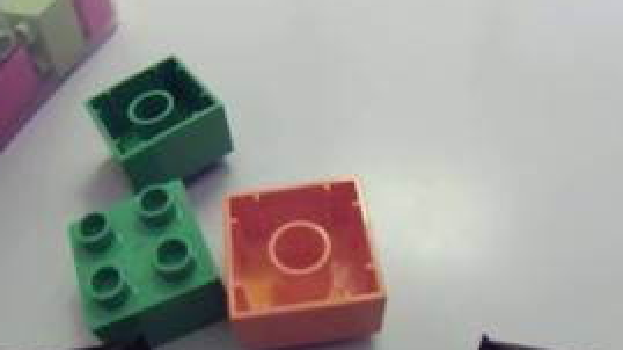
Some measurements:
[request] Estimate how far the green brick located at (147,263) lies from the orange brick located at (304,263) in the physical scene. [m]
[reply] My estimate is 0.036 meters.
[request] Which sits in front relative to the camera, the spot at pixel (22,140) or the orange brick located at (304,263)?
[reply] The nearer one is the orange brick located at (304,263).
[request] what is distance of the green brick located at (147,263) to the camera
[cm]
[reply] 11.4 centimeters from the camera.
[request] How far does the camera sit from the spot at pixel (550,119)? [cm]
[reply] I'd say 16.2 centimeters.
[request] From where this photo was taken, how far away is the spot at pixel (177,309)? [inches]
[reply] Depth: 4.4 inches.
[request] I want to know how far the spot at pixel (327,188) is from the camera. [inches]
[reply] Approximately 4.7 inches.
